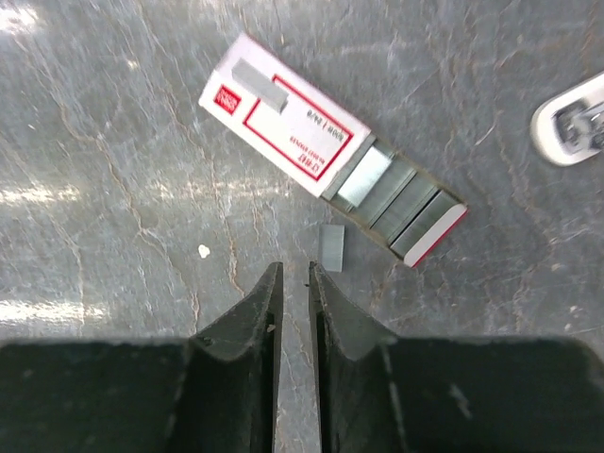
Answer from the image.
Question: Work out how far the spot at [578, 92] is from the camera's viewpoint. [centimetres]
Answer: 15.0 cm or so.

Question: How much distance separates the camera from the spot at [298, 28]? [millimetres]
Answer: Maybe 163 mm.

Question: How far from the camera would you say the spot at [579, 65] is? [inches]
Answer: Somewhere near 6.1 in.

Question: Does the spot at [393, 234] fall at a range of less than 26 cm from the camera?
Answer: yes

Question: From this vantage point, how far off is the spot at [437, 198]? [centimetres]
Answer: Maybe 17.1 cm.

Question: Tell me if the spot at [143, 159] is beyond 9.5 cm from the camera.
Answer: yes

